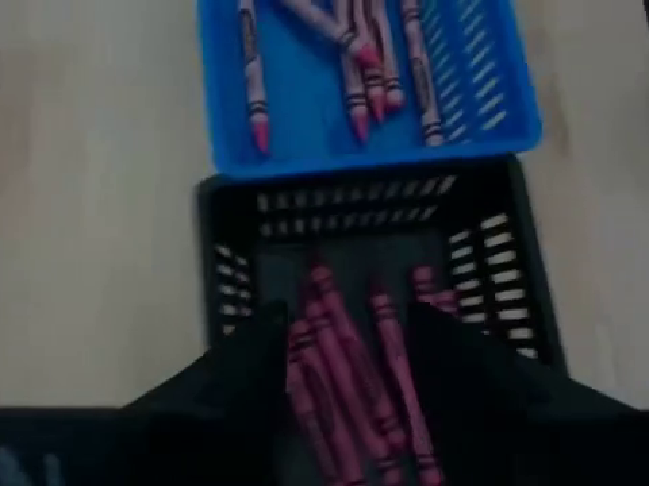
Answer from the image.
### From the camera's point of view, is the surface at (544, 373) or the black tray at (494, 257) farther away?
The black tray at (494, 257)

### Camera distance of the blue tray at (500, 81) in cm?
About 16.5 cm

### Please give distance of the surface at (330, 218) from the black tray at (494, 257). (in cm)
About 6.5 cm

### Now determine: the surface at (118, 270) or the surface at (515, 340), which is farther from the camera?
The surface at (118, 270)

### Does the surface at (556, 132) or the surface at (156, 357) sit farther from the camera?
The surface at (556, 132)

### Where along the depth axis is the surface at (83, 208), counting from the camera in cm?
About 19.1 cm

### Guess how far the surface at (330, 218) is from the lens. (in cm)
About 18.1 cm

